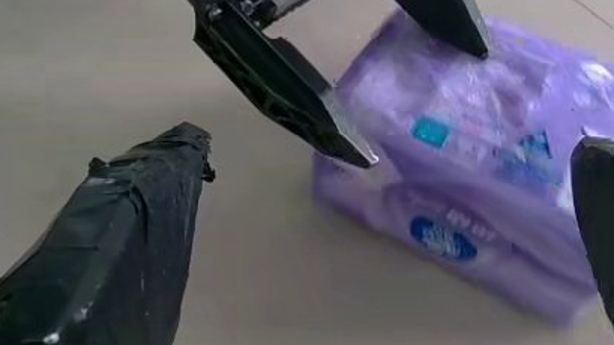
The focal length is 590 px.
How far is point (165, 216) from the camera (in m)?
0.080
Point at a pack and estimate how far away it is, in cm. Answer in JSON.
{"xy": [529, 158], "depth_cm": 20.5}
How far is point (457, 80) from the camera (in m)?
0.226
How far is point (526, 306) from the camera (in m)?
0.220
